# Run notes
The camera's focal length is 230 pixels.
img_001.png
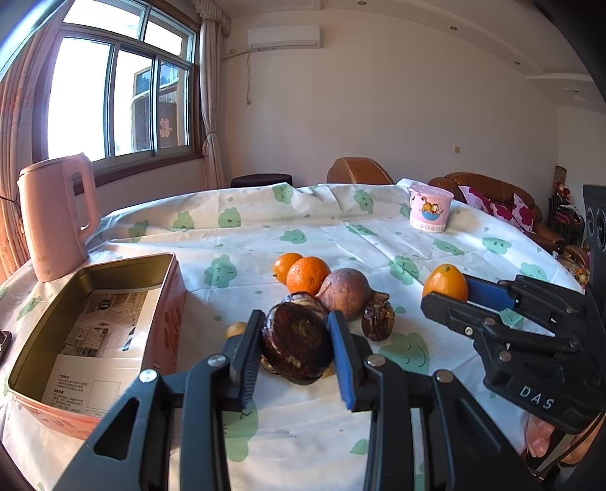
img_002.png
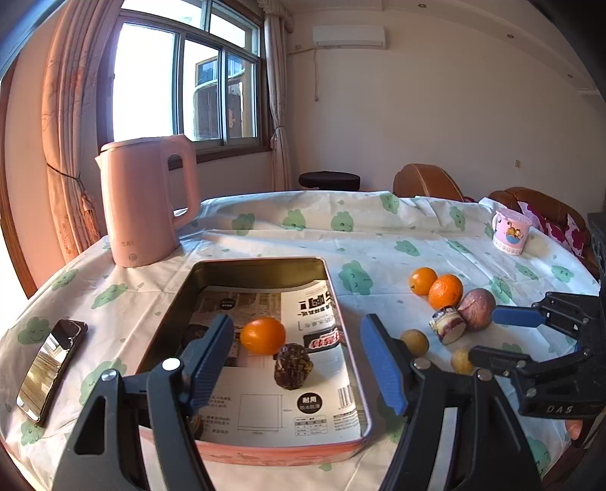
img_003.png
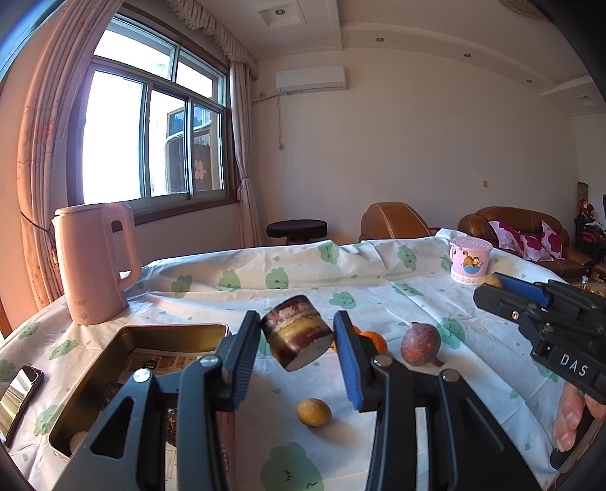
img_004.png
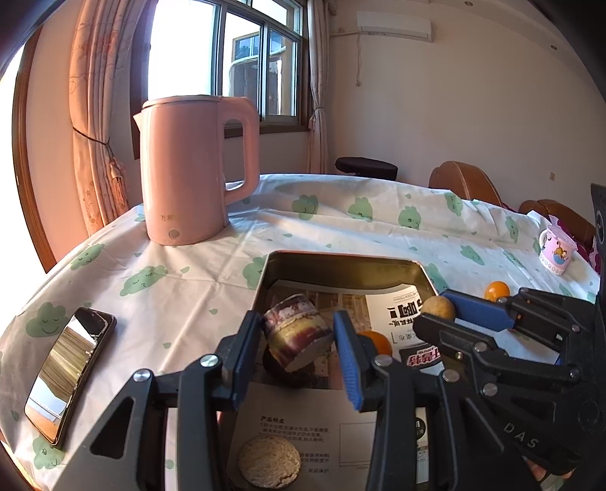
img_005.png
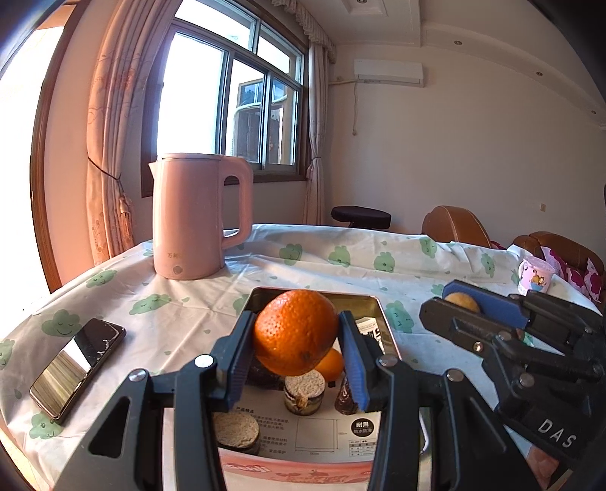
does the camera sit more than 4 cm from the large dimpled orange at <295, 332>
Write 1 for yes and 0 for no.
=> 1
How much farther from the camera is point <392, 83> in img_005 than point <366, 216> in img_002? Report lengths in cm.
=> 144.1 cm
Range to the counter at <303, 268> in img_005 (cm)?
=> 42.0 cm
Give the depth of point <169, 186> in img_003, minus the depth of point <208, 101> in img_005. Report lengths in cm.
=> 37.6 cm
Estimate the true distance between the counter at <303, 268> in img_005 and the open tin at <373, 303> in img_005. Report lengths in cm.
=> 18.1 cm
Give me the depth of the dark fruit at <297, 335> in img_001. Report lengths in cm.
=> 9.8 cm
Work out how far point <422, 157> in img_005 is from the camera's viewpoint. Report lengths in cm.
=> 205.9 cm
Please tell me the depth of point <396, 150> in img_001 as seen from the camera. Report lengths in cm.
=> 222.6 cm
